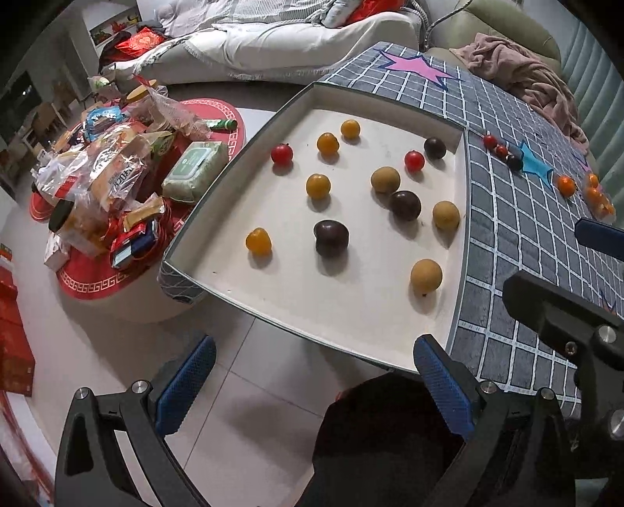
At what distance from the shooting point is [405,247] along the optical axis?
19.3 cm

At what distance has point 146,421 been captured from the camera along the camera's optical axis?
47mm

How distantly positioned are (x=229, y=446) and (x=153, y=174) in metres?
0.79

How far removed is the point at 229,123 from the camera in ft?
1.74

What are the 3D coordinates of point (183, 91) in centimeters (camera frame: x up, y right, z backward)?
(136.7, -102.4, -129.8)

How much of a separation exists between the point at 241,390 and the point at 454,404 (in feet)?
2.37

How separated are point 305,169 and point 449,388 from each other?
0.22 m

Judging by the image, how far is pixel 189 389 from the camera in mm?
76

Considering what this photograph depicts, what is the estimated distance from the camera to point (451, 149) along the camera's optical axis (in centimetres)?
24.7

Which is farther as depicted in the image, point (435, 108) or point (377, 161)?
point (435, 108)

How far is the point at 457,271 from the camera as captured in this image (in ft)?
0.54

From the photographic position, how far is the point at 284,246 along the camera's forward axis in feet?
0.64

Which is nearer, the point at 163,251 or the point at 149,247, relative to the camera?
the point at 149,247

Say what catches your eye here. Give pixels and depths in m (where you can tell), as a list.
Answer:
- dark clothed knee (382,441)
- shallow white tray (351,324): 0.171 m
- low round red table (98,281)
- wipes pack (195,172): 0.415 m

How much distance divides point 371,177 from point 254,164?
4.46 inches

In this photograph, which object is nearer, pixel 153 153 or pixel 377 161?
pixel 377 161

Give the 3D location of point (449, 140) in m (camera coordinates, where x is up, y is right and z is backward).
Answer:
(0.163, 0.174, -0.244)

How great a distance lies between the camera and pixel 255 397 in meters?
0.64
